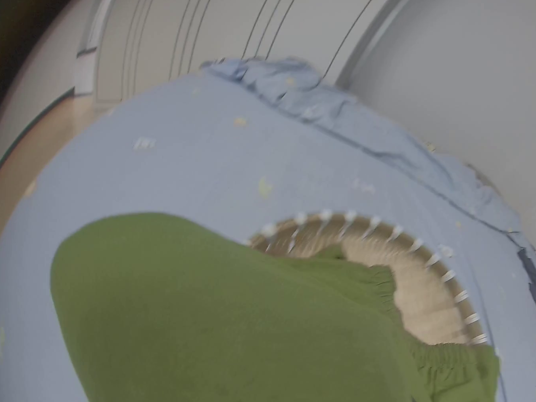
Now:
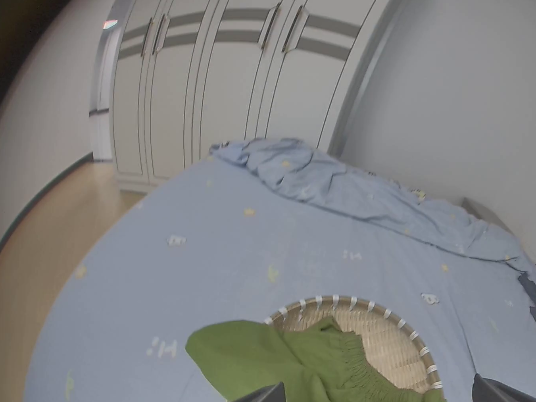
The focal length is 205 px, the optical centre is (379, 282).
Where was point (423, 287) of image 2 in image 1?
[439, 238]
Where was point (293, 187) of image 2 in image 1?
[297, 105]
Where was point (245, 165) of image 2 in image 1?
[241, 79]
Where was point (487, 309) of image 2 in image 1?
[496, 275]
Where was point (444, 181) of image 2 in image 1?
[451, 144]
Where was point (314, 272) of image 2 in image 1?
[318, 195]
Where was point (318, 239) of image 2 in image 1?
[323, 161]
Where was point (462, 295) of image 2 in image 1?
[475, 255]
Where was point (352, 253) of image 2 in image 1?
[364, 184]
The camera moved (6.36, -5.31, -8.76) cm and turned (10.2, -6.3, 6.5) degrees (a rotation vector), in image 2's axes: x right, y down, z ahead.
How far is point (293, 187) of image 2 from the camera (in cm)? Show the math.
In image 1: (297, 105)
Lens distortion: too large to triangulate
Depth: about 58.4 cm
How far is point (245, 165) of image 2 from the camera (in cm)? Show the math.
In image 1: (241, 79)
Lens distortion: too large to triangulate
Depth: about 61.0 cm
